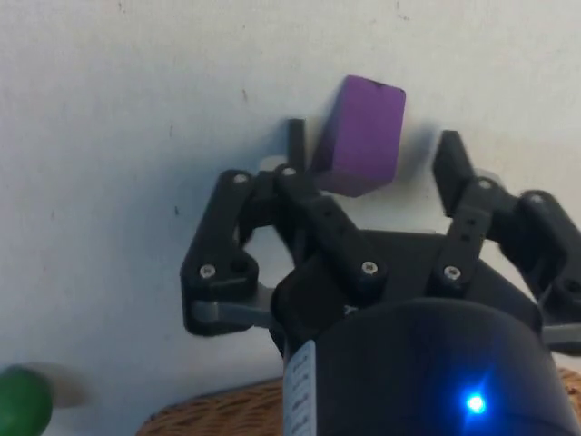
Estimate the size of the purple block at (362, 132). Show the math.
Actual span ≈ 5.3 cm
Edges: (346, 194), (377, 82)
Apparent span = √((377 − 346)² + (194 − 82)²) = 116 px
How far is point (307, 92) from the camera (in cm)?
23.6
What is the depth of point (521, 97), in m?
0.25
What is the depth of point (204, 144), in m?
0.25
